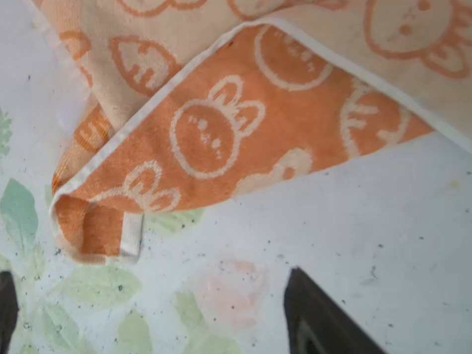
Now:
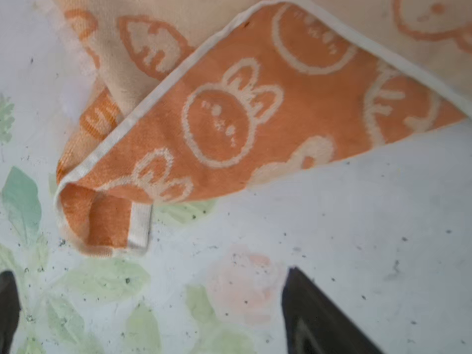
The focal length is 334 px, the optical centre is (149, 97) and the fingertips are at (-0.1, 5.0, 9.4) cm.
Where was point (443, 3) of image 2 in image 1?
[410, 25]
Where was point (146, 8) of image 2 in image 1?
[136, 29]
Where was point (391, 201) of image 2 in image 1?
[367, 210]
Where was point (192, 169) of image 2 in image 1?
[180, 180]
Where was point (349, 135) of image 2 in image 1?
[327, 147]
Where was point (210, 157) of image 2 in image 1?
[197, 168]
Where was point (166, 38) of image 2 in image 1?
[155, 57]
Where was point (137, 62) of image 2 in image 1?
[128, 80]
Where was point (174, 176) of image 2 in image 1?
[163, 187]
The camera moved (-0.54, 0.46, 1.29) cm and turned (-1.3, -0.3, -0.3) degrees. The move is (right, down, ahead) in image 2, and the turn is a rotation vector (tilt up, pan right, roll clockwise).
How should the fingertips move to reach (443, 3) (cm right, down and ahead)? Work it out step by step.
In image 1: (410, 25)
Lens distortion: small
Without the rotation = (410, 25) rotated by (1.3, 0.3, 0.3) degrees = (415, 18)
Disparity in x = 415 - 443 = -28 px
Pixels from centre = 415 - 149 = 266 px
Depth = (focal length × move right - pixels from centre × move ahead) / disparity = (334 × (-0.54) - 266 × 1.29) / (-28) = (-180.36 - 343.14) / (-28) = -523.5 / (-28) = 18.7 cm
Right of the camera ≈ 16.4 cm
Down from the camera ≈ -5.0 cm
From the fingertips = (right, down, depth) - fingertips = (16.4, -5.0, 18.7) - (-0.1, 5.0, 9.4) = (16.5, -10.0, 9.3) cm
Would the fingertips close on that exact spot? no
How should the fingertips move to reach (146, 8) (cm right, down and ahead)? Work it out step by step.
In image 1: (136, 29)
Lens distortion: small, but non-square pixels can throw off triangulation
Depth by eye ≈ 21.2 cm
Right of the camera ≈ -0.2 cm
Down from the camera ≈ -5.3 cm
From the fingertips = (right, down, depth) - fingertips = (-0.2, -5.3, 21.2) - (-0.1, 5.0, 9.4) = (-0.1, -10.3, 11.8) cm
Would the fingertips close on that exact spot? no
